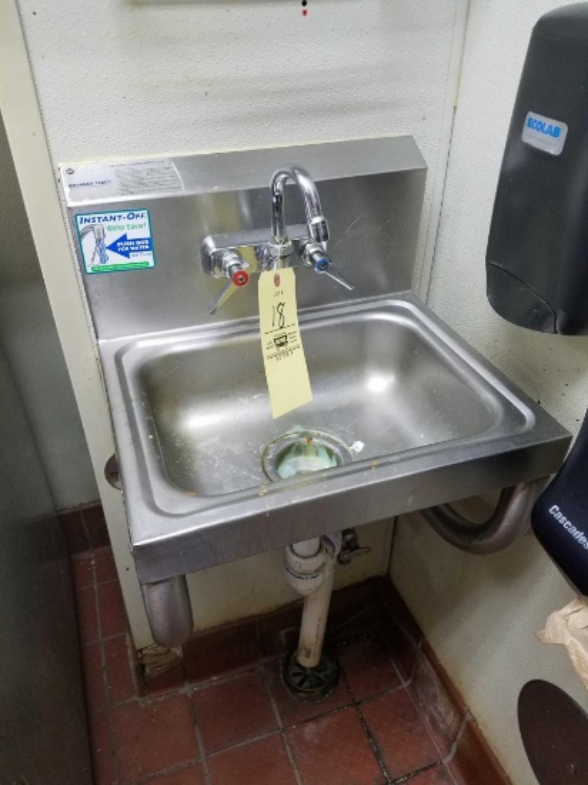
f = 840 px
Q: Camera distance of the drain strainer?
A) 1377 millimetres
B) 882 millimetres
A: B
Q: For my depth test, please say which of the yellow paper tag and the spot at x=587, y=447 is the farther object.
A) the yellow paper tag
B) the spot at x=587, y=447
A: A
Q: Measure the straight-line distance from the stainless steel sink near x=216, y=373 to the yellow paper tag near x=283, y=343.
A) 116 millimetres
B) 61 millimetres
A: A
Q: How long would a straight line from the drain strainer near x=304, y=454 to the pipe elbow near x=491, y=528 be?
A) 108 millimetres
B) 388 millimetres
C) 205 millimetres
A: C
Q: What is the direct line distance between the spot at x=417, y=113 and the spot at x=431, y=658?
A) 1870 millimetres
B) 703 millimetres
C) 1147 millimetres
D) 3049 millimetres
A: B
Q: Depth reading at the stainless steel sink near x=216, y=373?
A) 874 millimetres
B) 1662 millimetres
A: A
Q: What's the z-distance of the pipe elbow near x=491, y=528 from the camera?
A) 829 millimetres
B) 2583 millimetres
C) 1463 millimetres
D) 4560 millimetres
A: A
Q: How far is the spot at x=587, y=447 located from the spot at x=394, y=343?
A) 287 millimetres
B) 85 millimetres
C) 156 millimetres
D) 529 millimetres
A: A
